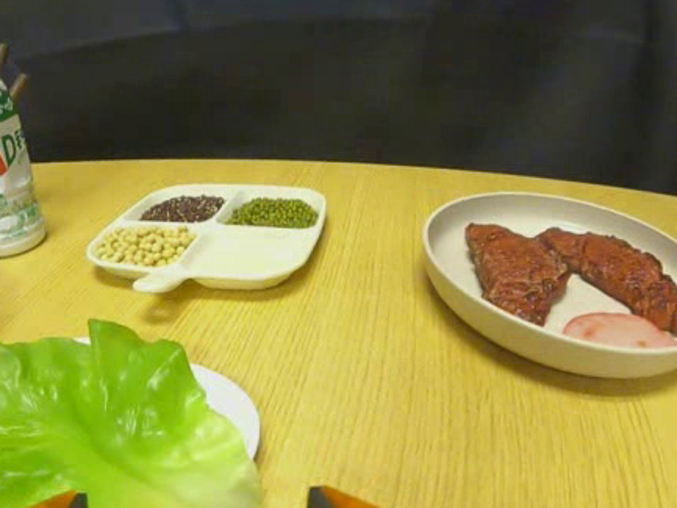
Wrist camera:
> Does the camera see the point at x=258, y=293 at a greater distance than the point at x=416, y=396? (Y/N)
Y
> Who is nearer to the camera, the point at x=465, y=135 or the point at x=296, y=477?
The point at x=296, y=477
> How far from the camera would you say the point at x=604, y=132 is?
About 26.1 inches
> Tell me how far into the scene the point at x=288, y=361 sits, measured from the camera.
About 10.4 inches
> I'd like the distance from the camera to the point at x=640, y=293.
About 12.0 inches
